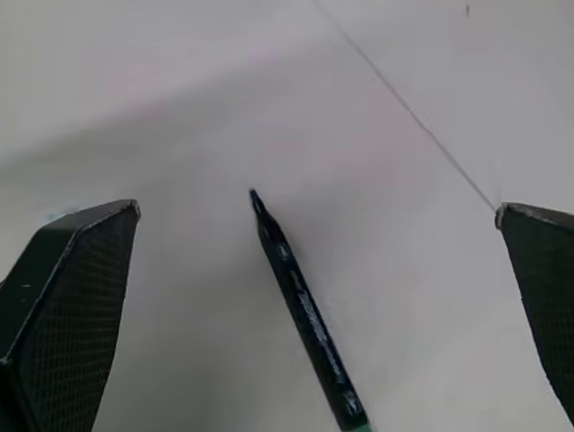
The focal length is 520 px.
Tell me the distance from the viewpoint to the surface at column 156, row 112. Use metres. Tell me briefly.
The distance between the lens and the surface at column 156, row 112 is 0.253 m.
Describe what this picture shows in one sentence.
A dark pen or marker with pale lettering and a bit of green at its lower end lies on a whitish surface between two open dark gripper fingers.
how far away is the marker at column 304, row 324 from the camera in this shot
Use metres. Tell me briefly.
In this image, the depth of the marker at column 304, row 324 is roughly 0.221 m.
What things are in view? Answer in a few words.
a dark pen or marker, two gripper fingers, a whitish surface with a thin line
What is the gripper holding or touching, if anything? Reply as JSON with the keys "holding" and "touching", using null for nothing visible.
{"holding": null, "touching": null}
